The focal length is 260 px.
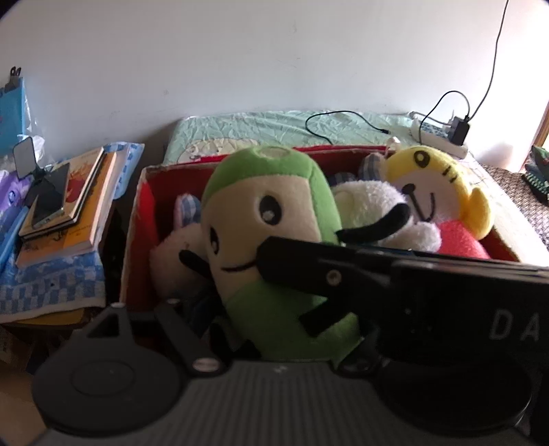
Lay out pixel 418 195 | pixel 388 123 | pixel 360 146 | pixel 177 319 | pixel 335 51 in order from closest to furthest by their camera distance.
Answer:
pixel 177 319, pixel 418 195, pixel 360 146, pixel 335 51, pixel 388 123

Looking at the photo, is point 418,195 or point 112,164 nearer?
point 418,195

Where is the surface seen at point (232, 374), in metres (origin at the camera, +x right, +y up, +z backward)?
(-0.013, -0.037, -0.055)

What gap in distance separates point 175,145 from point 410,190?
16.78 inches

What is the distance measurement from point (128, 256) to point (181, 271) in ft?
0.117

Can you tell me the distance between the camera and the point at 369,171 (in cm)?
20.7

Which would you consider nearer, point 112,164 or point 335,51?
point 112,164

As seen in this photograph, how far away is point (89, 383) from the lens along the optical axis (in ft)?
0.131

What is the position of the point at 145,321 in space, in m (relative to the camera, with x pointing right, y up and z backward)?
(-0.053, -0.036, -0.083)

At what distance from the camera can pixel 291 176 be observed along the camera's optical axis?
4.40 inches

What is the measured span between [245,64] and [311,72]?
0.157m

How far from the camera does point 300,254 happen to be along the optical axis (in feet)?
0.292

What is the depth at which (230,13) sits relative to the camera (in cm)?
38.3

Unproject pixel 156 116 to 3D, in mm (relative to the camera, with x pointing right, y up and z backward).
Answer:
(-302, 266, -514)

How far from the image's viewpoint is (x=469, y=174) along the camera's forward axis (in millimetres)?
480

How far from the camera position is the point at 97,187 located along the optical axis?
35.0 centimetres

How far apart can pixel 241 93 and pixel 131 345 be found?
1.923 feet

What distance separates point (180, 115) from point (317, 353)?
0.599m

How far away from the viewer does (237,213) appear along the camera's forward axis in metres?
0.107

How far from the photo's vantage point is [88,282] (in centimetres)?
25.1

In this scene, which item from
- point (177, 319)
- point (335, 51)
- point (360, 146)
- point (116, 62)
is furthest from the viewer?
point (335, 51)

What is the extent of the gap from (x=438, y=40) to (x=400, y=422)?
82.5 cm

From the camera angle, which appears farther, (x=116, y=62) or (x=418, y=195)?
(x=116, y=62)
